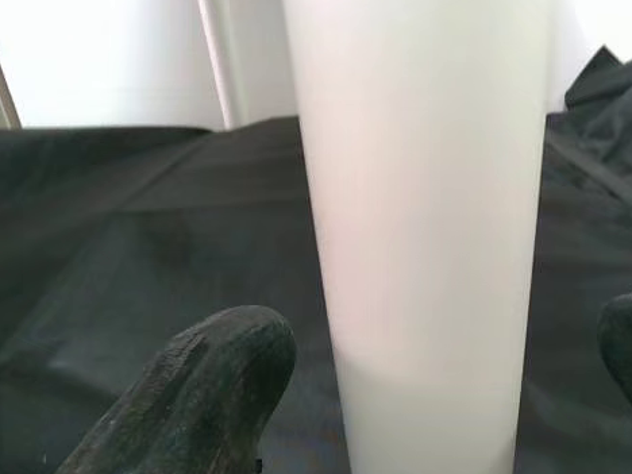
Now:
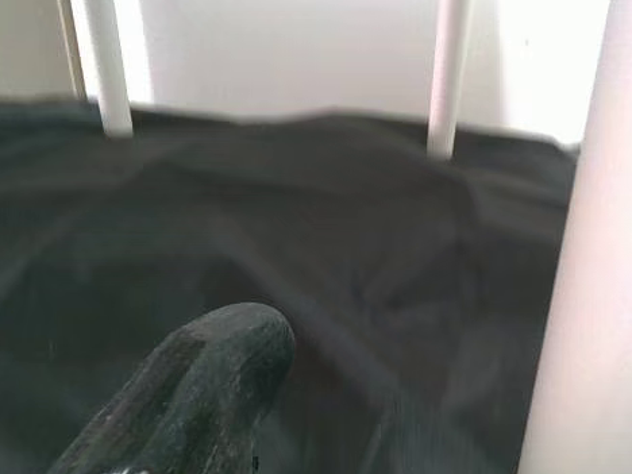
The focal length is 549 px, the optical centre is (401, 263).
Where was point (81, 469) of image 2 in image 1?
on the gripper
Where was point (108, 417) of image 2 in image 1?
on the gripper
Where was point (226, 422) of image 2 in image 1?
on the gripper
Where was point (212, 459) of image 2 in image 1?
on the gripper
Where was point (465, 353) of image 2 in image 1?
hidden
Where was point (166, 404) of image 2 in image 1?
on the gripper
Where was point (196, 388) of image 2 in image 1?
on the gripper
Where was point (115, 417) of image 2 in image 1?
on the gripper
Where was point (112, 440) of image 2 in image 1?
on the gripper
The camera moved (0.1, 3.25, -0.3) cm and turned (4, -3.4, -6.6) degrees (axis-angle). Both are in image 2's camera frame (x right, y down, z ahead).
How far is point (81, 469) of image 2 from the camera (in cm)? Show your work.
Match in image 1: it moves with the camera, so can't triangulate
Depth ≈ 5.8 cm
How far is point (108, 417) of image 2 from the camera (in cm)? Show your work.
Match in image 1: it moves with the camera, so can't triangulate
Depth ≈ 6.4 cm
